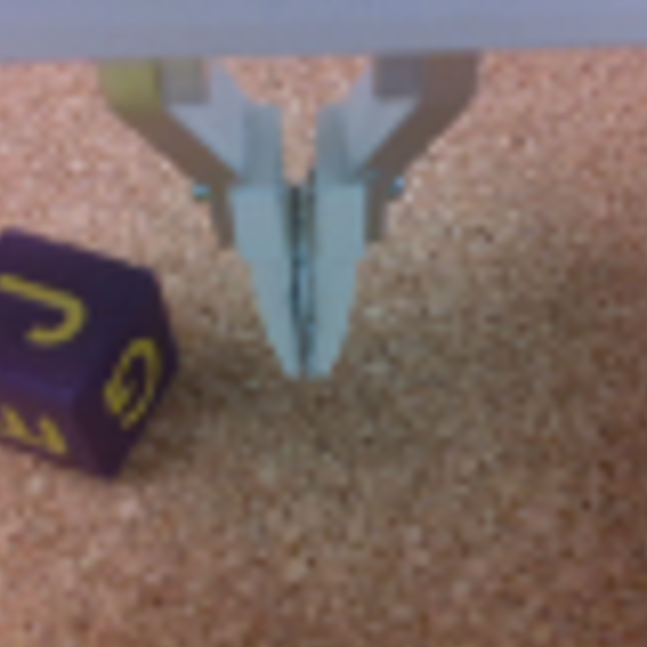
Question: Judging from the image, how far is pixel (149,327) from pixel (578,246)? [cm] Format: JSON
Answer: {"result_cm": 11.2}

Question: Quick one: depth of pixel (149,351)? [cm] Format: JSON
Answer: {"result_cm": 17.7}

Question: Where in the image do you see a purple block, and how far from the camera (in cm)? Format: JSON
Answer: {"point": [76, 351], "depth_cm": 15.8}

